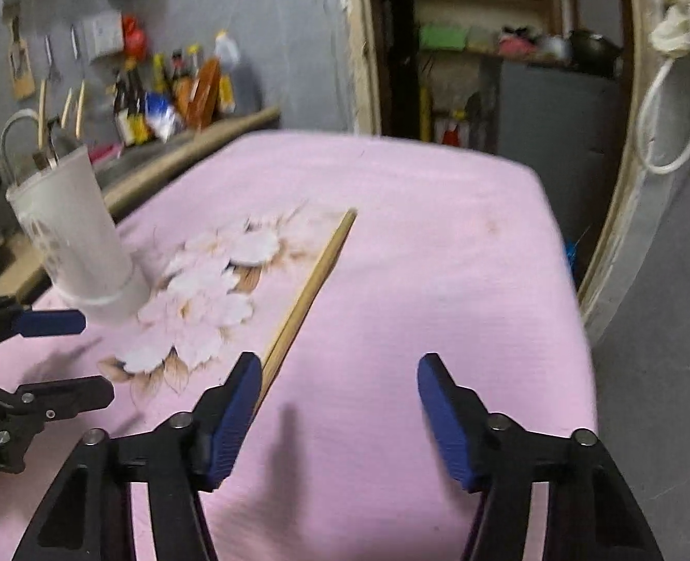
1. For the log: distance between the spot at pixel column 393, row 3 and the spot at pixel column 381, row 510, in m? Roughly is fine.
1.61 m or so.
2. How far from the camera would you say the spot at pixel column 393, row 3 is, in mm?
Somewhere near 1006 mm.
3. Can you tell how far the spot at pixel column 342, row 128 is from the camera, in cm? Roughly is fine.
About 75 cm.
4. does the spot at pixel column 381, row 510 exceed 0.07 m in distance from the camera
yes
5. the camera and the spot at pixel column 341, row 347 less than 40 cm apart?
yes
